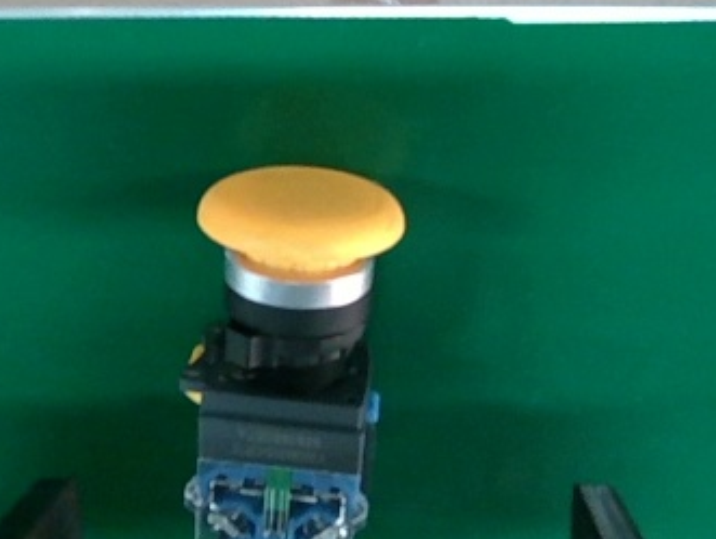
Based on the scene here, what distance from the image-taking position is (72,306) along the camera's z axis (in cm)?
18.5

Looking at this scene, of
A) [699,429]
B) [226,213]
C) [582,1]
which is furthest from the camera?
[582,1]

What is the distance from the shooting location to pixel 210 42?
16.5 centimetres

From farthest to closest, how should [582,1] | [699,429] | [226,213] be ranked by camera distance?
[582,1], [699,429], [226,213]

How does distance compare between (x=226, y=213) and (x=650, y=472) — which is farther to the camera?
(x=650, y=472)

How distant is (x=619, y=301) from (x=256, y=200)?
8.1 centimetres

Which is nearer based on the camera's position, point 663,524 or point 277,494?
point 277,494

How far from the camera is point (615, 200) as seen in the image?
172mm

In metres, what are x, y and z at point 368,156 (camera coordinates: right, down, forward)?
(0.002, -0.023, 0.172)

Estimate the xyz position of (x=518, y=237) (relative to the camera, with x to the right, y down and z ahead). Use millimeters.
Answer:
(34, -7, 176)

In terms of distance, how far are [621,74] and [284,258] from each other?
7.7cm

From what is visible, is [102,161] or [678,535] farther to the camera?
[678,535]

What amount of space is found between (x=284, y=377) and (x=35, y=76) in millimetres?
79

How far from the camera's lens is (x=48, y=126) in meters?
0.172

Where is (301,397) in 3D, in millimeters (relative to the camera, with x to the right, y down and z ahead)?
(-10, 23, 157)

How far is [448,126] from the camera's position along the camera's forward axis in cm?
16.9

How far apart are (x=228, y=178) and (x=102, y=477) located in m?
0.079

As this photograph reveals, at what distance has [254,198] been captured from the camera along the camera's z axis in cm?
16.2

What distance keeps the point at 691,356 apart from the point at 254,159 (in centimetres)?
10.4

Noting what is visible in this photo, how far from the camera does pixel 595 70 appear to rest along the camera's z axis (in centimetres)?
16.4

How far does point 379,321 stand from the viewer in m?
0.183

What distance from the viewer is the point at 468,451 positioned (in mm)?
192

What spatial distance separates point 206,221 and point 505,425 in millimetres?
82
